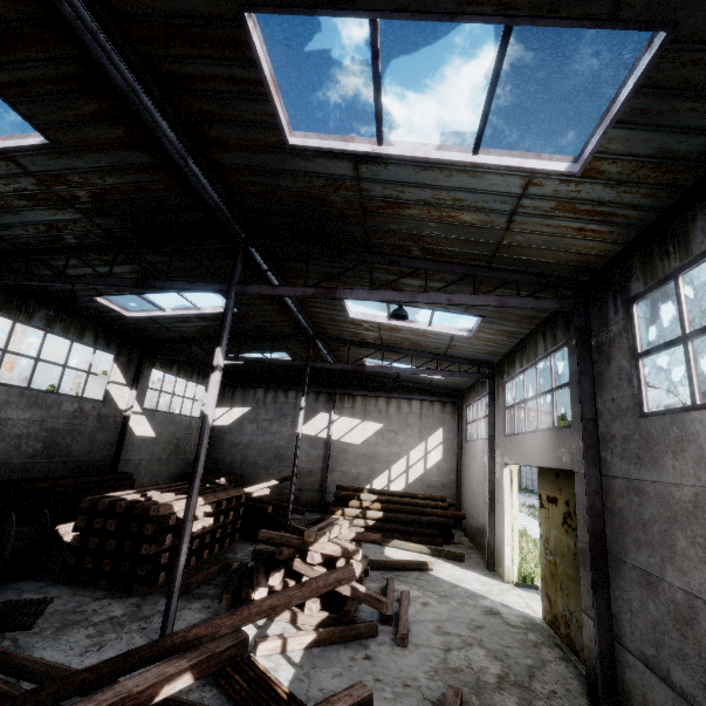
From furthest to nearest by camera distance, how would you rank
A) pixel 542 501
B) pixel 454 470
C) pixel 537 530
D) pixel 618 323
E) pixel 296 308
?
1. pixel 537 530
2. pixel 454 470
3. pixel 296 308
4. pixel 542 501
5. pixel 618 323

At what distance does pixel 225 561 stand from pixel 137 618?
354 cm

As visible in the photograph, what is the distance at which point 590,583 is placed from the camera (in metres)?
7.24

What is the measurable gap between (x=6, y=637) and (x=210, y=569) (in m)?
4.45

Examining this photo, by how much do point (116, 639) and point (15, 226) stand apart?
9239mm

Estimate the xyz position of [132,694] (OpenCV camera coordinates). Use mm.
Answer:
(-2249, 3494, 3957)

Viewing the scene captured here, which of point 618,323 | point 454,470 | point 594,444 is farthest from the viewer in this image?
point 454,470

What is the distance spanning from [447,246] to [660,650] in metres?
7.37

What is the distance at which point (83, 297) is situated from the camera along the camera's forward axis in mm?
12999

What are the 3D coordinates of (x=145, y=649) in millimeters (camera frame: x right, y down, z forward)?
(-2438, 3486, 4544)

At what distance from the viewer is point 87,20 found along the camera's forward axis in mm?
4580

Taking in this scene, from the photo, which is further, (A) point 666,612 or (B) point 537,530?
(B) point 537,530

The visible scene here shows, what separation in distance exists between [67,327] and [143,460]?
25.3 ft

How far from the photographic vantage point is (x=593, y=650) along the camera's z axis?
7036 mm

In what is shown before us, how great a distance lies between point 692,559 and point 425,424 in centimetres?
1838

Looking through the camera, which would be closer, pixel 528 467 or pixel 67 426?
pixel 67 426

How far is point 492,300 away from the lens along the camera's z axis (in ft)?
26.8

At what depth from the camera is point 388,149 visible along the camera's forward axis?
5.70 metres

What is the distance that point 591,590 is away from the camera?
718cm

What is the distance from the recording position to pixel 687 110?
13.6 ft

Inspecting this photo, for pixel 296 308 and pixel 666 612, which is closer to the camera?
pixel 666 612

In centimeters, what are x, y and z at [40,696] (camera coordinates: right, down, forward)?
(-338, 371, 422)

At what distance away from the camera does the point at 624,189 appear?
17.8 feet
